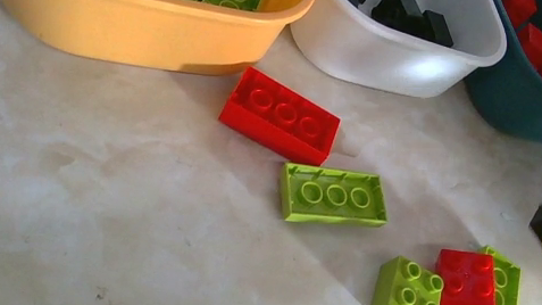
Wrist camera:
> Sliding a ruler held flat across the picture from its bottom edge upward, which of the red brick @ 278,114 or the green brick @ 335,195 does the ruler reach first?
the green brick
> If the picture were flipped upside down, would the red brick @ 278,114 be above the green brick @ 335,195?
no
